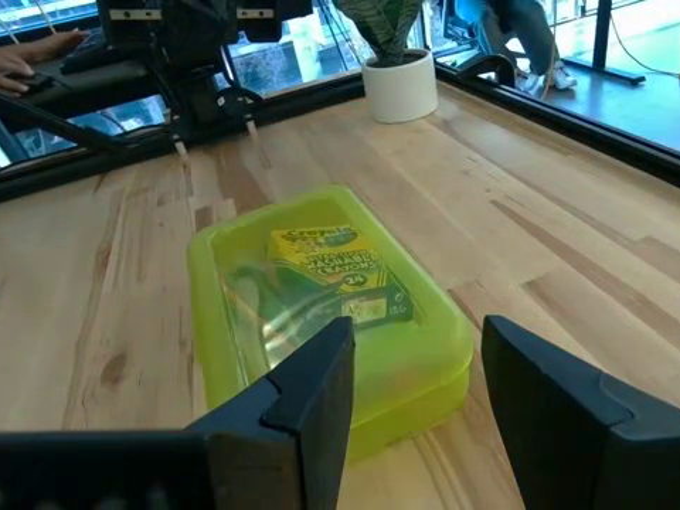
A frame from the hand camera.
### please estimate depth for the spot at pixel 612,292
About 293mm.

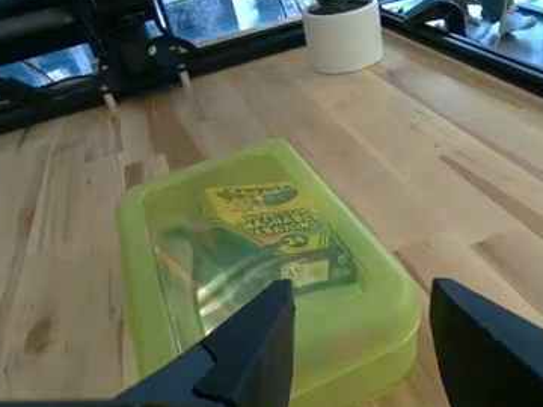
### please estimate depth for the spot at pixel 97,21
About 679mm.

